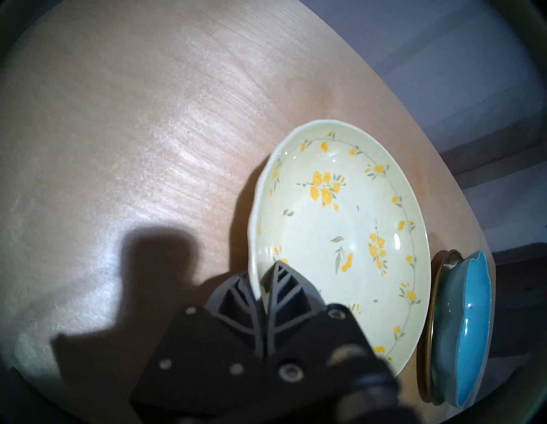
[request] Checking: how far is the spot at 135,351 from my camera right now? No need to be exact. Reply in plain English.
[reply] Seen from the camera, the spot at 135,351 lies at a depth of 9 cm.
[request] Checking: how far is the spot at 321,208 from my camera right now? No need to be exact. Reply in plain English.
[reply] Seen from the camera, the spot at 321,208 lies at a depth of 16 cm.
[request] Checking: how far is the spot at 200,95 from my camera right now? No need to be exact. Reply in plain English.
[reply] Seen from the camera, the spot at 200,95 lies at a depth of 13 cm.
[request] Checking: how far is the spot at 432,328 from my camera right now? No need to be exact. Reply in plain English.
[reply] Seen from the camera, the spot at 432,328 lies at a depth of 19 cm.
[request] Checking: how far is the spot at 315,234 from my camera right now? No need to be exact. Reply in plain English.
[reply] Seen from the camera, the spot at 315,234 lies at a depth of 15 cm.
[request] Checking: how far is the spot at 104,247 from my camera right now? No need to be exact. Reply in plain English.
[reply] Seen from the camera, the spot at 104,247 lies at a depth of 9 cm.
